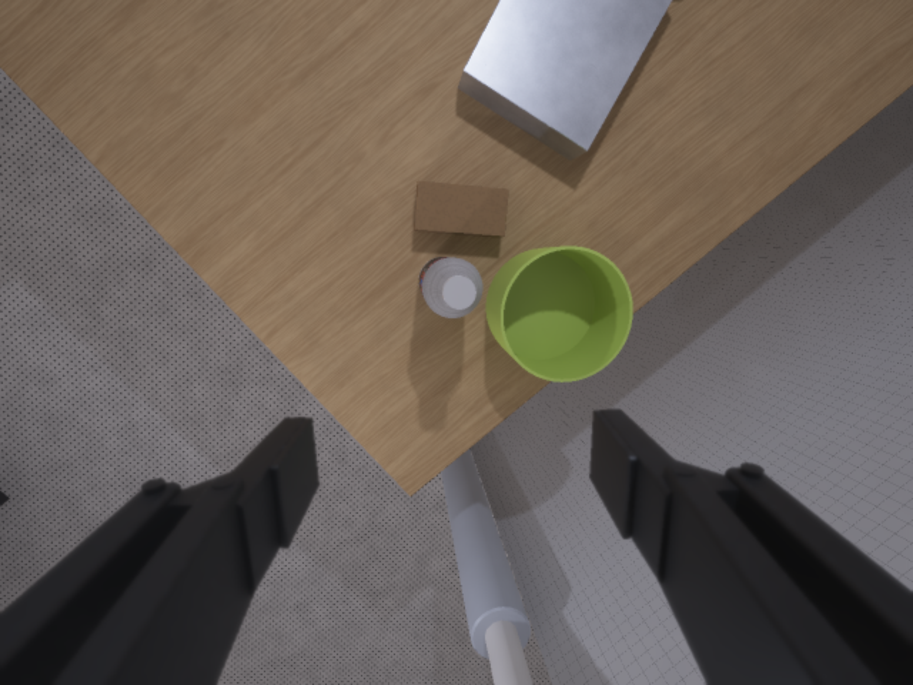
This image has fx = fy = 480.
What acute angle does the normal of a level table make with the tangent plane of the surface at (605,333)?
1 degree.

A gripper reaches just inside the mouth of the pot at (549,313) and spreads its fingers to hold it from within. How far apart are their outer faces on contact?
5.8 in.

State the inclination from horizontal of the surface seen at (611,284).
89 degrees.

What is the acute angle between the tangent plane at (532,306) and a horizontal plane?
0 degrees.

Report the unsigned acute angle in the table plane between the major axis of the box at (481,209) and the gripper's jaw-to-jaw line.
5 degrees.

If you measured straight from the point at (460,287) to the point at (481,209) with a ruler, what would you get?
7.0 in.

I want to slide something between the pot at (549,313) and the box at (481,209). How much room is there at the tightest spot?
1.2 in.

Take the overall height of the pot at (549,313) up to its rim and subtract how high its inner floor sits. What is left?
3.9 in.

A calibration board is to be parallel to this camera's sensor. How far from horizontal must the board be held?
12 degrees.

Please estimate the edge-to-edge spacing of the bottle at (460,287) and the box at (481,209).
1.1 in.

